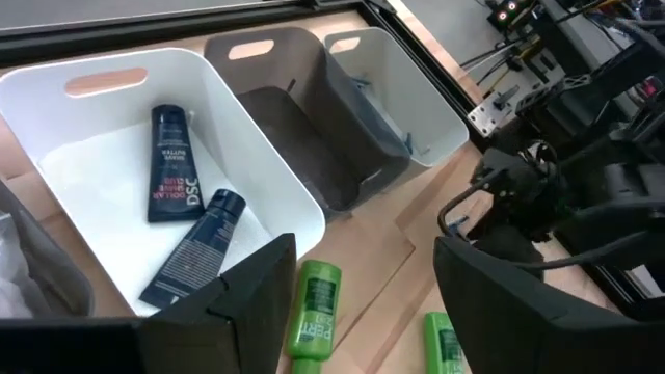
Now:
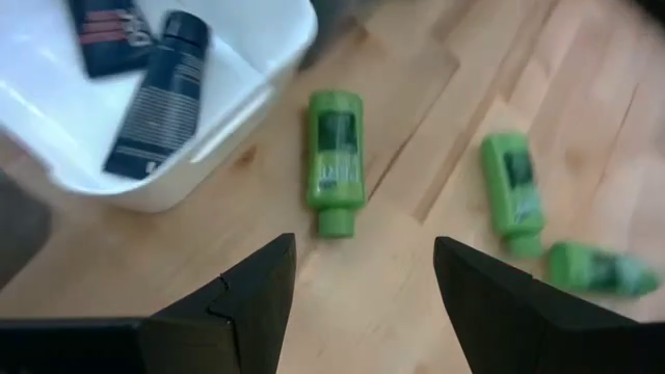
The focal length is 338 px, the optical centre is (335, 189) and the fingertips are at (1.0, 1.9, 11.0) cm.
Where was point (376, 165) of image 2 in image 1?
[343, 322]
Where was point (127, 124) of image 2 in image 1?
[167, 264]
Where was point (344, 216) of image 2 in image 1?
[312, 366]
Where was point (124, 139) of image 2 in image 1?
[161, 276]
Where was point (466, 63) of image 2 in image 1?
[419, 248]
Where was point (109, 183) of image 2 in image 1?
[141, 307]
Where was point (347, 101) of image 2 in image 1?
[331, 273]
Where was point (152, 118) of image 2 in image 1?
[187, 263]
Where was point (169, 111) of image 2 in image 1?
[202, 260]
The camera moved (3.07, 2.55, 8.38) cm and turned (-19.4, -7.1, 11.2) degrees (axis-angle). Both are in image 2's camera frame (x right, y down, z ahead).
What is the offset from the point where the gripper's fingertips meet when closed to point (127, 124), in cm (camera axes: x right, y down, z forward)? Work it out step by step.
Match in image 1: (167, 264)
Lens distortion: small
Without the rotation = (167, 264) rotated by (19.4, 7.1, -11.2) degrees = (226, 173)
Disparity in x = 226 - 127 = 99 px
Pixels from centre = 226 - 335 = -109 px
Depth = (focal length · move right - pixels from centre · move ahead) / disparity = (338 · 3.07 - (-109) · 8.38) / 99 = (1037.66 - (-913.42)) / 99 = 1951.08 / 99 = 19.7 cm
Right of the camera ≈ -12.3 cm
Down from the camera ≈ -3.9 cm
Offset = (right, down, depth) - fingertips = (-12.3, -3.9, 19.7) - (1.0, 1.9, 11.0) = (-13.3, -5.8, 8.7) cm
Would the fingertips close on that exact spot? no
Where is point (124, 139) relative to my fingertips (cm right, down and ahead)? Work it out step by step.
Match in image 1: (161, 276)
Lens distortion: small
Without the rotation = (161, 276) rotated by (19.4, 7.1, -11.2) degrees = (224, 184)
Disparity in x = 224 - 124 = 100 px
Pixels from centre = 224 - 335 = -111 px
Depth = (focal length · move right - pixels from centre · move ahead) / disparity = (338 · 3.07 - (-111) · 8.38) / 100 = (1037.66 - (-930.18)) / 100 = 1967.84 / 100 = 19.7 cm
Right of the camera ≈ -12.5 cm
Down from the camera ≈ -2.9 cm
Offset = (right, down, depth) - fingertips = (-12.5, -2.9, 19.7) - (1.0, 1.9, 11.0) = (-13.5, -4.8, 8.7) cm
Would the fingertips close on that exact spot? no
